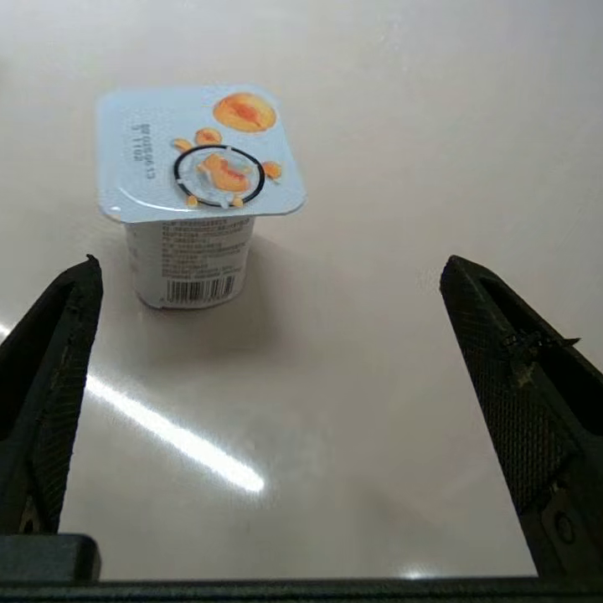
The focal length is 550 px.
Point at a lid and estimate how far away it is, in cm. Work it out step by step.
Pixel: (196, 162)
Opposite edges: (99, 158), (288, 147)
Size in pixels = √((288 − 99)² + (158 − 147)²) = 189 px
Actual size ≈ 6.8 cm
Distance = focal length × actual size / size in pixels = 550 × 6.8 / 189 = 19.8 cm
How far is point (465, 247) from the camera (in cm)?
25.0
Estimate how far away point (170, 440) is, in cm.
19.3
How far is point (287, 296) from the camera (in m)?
0.231
